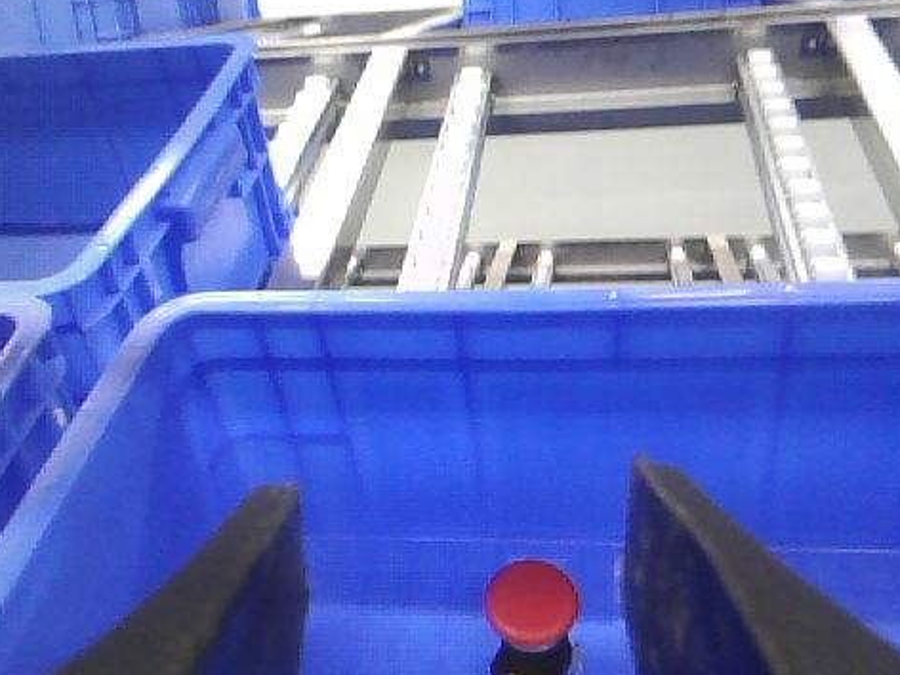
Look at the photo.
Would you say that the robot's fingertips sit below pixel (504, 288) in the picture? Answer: Yes.
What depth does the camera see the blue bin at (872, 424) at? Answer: 41.4 cm.
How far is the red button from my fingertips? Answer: 28.2 cm.
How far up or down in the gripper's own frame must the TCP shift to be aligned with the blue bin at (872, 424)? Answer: 13.0 cm down.
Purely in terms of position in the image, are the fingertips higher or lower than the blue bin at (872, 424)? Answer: Lower.
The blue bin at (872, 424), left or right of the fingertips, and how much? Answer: 18.6 cm to the right.
